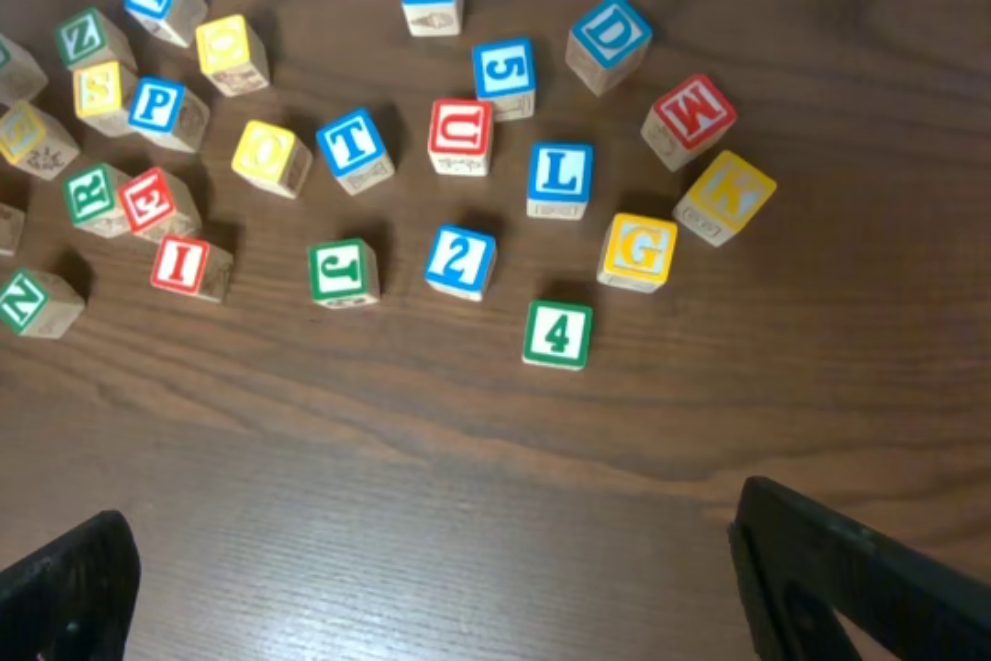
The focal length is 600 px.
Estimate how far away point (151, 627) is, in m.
0.340
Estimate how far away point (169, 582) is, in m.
0.341
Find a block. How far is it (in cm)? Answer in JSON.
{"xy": [734, 190], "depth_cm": 28.2}
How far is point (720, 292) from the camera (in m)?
0.308
